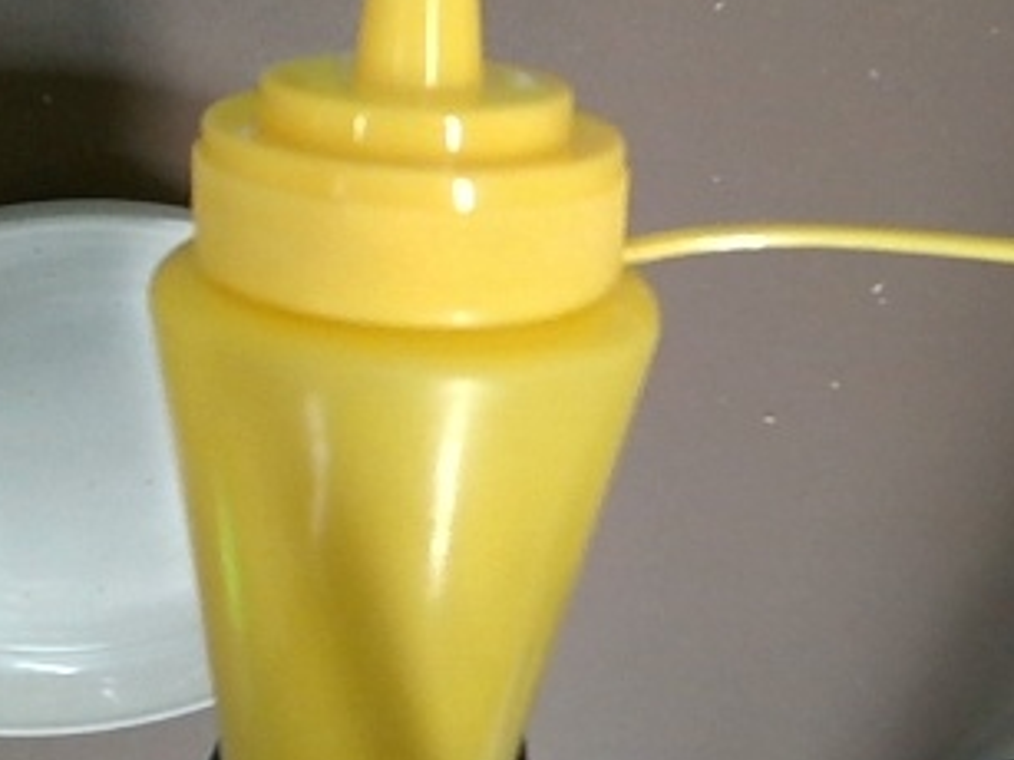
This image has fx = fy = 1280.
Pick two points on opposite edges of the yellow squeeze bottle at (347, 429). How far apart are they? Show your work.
Real size ≈ 3.8 cm
Endpoints: (168, 379), (600, 501)
Size in the image = sqrt((600 - 168)^2 + (501 - 379)^2) = 449 px
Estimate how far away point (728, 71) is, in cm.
33.3
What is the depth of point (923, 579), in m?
0.557
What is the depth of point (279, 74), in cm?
10.4
